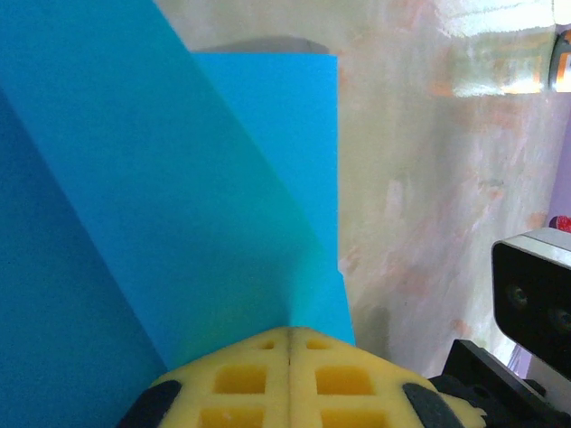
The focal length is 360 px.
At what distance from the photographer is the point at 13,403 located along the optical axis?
0.05 meters

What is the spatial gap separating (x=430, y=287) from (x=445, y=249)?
0.02 metres

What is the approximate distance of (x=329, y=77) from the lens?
0.09 meters

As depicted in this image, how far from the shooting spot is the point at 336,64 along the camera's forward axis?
0.09 metres

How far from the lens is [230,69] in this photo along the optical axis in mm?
66

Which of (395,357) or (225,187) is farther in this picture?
(395,357)

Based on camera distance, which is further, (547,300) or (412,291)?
(412,291)

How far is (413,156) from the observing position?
138 mm

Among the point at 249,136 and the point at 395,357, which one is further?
the point at 395,357

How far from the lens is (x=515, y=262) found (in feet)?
0.44

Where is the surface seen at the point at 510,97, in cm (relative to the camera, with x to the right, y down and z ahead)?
(15.0, -7.8, 23.4)

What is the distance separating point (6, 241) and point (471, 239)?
0.785 ft

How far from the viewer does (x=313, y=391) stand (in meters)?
0.06

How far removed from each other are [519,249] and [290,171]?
0.327 feet

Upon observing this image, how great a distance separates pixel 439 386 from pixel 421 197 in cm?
7.8

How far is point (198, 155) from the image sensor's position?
6.4cm

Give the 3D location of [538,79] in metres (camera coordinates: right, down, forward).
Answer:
(0.208, -0.110, 0.288)

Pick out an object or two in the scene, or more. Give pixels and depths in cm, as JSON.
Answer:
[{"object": "paper", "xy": [177, 177], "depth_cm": 6.2}]
